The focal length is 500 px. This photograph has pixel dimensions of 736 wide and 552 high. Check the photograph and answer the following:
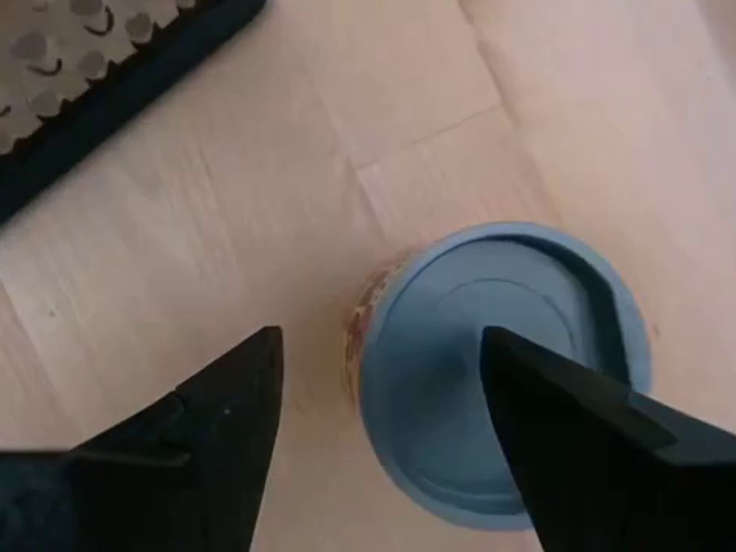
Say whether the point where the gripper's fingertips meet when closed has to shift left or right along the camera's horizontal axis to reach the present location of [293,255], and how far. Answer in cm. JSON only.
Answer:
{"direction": "left", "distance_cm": 2.3}

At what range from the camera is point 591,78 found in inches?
5.84

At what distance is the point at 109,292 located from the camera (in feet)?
0.402

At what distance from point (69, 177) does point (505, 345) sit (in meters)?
0.112

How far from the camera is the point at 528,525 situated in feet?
0.338

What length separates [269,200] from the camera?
131 mm

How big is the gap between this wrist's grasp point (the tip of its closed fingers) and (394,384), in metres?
0.006

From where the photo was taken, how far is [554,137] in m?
0.146

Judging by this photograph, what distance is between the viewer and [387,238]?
0.136 meters

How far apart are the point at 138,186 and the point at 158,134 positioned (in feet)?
0.048

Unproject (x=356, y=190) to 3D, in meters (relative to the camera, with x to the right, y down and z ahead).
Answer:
(-0.003, -0.023, 0.135)

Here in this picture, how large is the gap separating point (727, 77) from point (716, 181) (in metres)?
0.032

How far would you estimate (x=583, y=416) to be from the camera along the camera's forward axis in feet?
0.236

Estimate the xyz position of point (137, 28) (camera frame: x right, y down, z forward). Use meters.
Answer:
(-0.055, -0.059, 0.113)

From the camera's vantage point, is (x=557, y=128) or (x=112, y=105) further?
(x=557, y=128)

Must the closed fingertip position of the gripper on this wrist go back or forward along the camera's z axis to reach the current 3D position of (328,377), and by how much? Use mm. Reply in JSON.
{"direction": "forward", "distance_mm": 23}

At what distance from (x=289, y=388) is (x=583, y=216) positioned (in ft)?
0.318

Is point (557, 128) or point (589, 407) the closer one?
point (589, 407)

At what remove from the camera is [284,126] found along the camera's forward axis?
132 mm

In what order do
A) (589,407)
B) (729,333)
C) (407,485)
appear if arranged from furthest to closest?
1. (729,333)
2. (407,485)
3. (589,407)

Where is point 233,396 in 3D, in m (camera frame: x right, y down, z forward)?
(-0.020, 0.018, 0.071)

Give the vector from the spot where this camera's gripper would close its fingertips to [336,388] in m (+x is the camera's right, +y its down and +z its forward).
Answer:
(-0.012, 0.012, 0.024)

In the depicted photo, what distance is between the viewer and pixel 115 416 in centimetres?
12.2

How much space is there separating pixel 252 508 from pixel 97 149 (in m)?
0.097

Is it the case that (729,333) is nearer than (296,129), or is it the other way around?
(296,129)

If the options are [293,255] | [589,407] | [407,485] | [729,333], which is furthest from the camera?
[729,333]

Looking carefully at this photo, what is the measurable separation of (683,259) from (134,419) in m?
0.155
